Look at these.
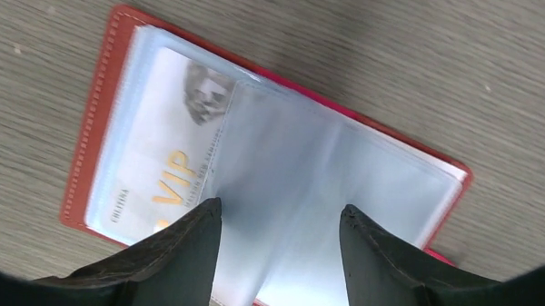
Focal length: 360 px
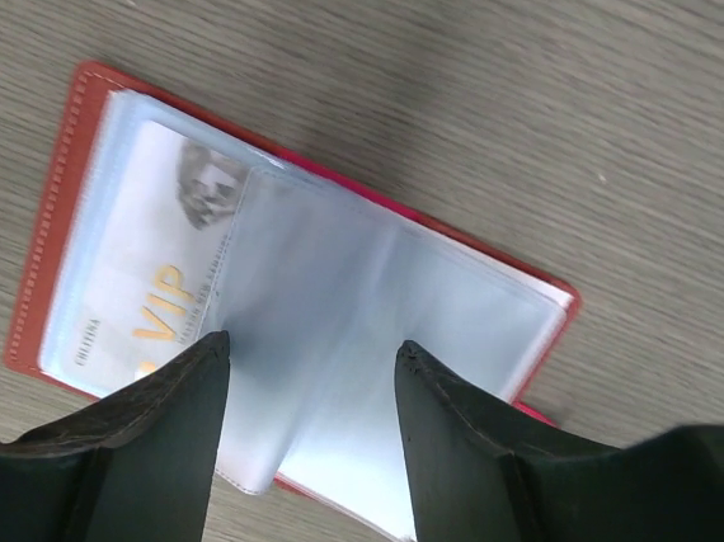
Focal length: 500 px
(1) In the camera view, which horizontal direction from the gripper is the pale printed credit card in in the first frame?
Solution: left
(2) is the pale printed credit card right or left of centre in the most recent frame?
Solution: left
